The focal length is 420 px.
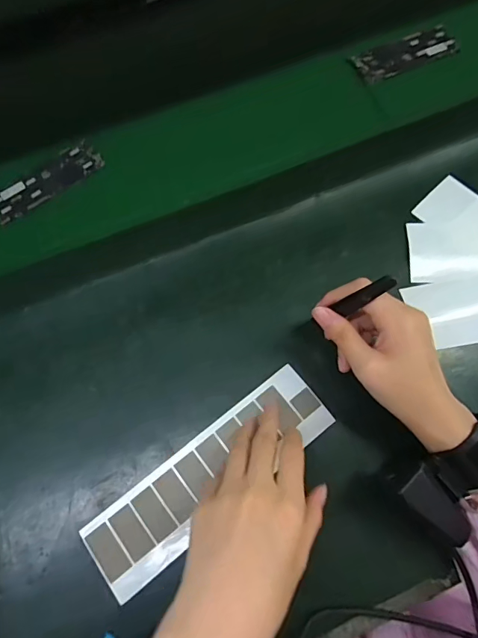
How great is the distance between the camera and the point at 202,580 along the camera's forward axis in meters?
0.25

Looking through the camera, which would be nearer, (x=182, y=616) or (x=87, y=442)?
(x=182, y=616)

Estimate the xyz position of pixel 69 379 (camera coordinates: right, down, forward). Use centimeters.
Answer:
(-15.0, 5.3, 37.4)

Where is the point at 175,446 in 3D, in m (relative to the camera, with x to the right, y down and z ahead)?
(-0.053, 0.108, 0.360)

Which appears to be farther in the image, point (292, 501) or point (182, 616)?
point (292, 501)

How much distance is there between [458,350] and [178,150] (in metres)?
0.35

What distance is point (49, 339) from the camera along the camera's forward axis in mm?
382

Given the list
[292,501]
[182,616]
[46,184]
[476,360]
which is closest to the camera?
[182,616]

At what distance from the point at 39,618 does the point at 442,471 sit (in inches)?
12.64

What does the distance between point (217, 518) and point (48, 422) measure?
0.18 meters

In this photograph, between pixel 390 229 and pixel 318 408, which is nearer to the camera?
pixel 318 408

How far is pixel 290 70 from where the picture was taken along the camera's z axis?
54.7 centimetres

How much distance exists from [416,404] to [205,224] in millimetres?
256

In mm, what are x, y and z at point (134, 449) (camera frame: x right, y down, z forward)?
(-89, 110, 359)

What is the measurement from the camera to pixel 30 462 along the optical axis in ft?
1.17

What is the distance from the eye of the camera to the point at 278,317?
0.39 metres

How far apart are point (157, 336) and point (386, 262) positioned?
0.742ft

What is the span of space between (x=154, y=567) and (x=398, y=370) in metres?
0.24

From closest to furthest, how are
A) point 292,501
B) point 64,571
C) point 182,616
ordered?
point 182,616 → point 292,501 → point 64,571

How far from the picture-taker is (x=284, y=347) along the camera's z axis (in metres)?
0.38

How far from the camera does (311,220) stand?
41.8 cm

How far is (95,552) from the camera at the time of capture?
0.33 meters

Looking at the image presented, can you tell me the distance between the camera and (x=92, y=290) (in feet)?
1.29
